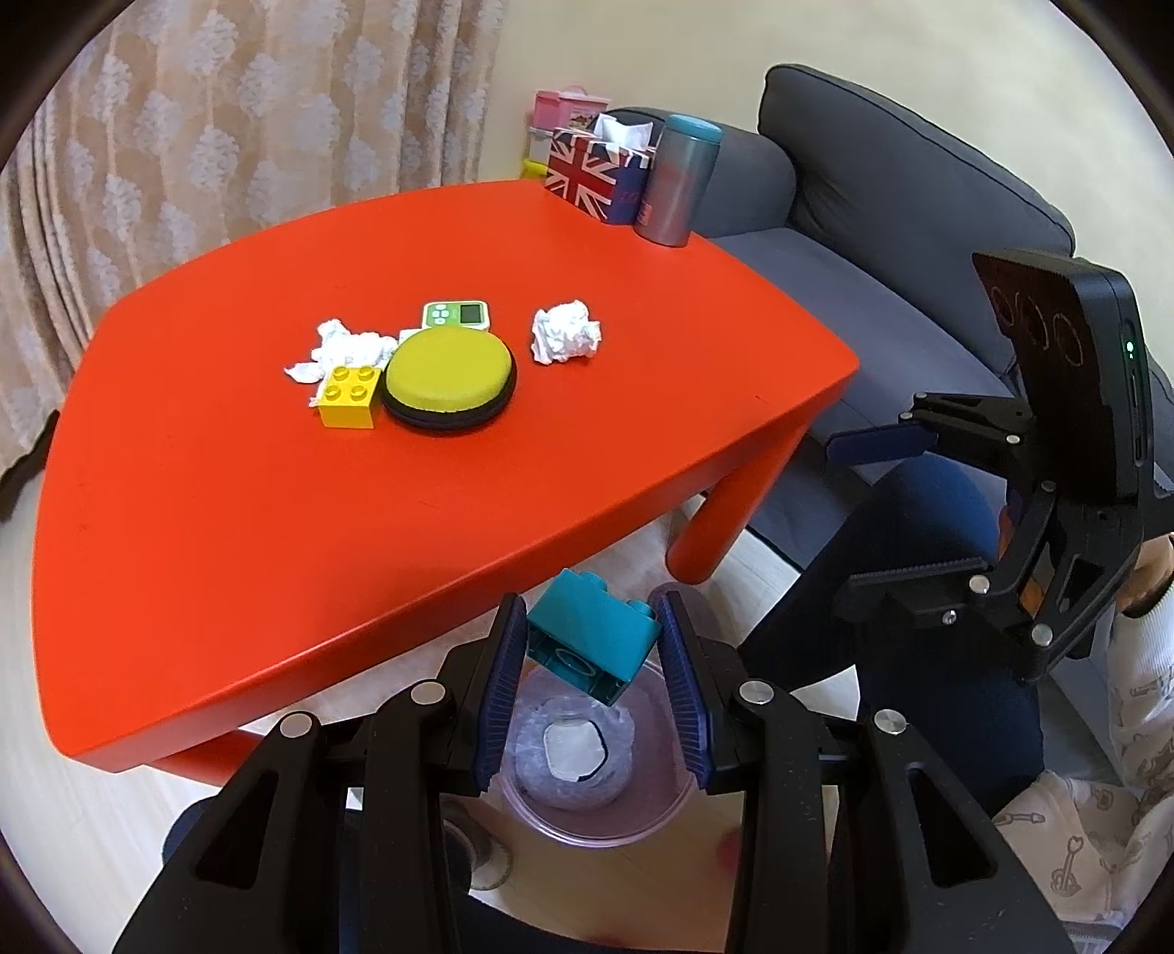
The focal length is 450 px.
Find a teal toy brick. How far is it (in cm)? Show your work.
Position in the image: (591, 635)
Edges: (536, 602), (643, 664)
Size in the image = √((643 − 536)² + (664 − 602)²) = 124 px
Actual size ≈ 3.1 cm
Depth = focal length × actual size ÷ size in the image = 450 × 3.1 ÷ 124 = 11.2 cm
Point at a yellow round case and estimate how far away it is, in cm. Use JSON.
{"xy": [450, 380], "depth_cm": 22.4}
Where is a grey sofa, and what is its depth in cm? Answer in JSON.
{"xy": [880, 219], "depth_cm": 68.3}
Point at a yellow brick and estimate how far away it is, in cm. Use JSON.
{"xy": [350, 396], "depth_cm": 21.5}
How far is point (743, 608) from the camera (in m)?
0.740
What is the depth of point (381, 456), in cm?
22.0
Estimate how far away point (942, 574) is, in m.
0.106
